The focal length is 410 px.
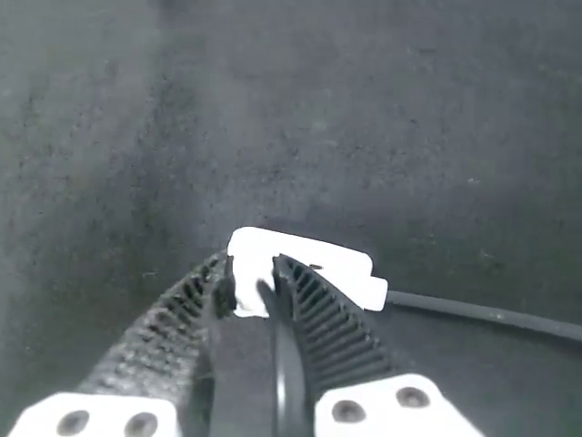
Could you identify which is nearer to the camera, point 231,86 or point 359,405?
point 359,405

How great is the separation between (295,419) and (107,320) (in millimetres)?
112

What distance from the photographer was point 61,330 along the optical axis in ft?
0.563

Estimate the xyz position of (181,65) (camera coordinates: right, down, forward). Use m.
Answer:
(-0.043, -0.060, 0.170)

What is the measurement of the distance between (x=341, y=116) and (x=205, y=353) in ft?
0.346

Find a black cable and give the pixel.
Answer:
(491, 314)

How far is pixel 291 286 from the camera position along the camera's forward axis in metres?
0.113

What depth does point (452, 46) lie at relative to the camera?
15.4cm

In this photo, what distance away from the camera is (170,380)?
3.15 inches

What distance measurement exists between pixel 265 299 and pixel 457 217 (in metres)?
0.081

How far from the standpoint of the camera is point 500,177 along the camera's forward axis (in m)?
0.150

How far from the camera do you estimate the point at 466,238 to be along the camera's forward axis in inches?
5.92

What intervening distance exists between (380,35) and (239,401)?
150mm

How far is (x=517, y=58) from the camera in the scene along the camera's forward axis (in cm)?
15.1

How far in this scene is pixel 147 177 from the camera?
17.0 centimetres

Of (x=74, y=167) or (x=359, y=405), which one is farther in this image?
(x=74, y=167)

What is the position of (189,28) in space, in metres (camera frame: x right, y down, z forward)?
(-0.039, -0.075, 0.170)

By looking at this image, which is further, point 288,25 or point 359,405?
point 288,25
